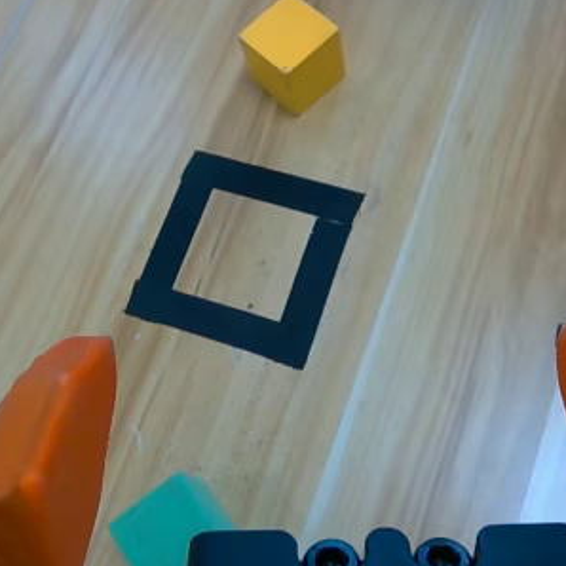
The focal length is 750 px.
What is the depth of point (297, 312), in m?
0.388
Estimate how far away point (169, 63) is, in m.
0.451
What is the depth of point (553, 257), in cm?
37.4
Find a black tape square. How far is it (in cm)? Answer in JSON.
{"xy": [285, 339], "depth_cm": 38.5}
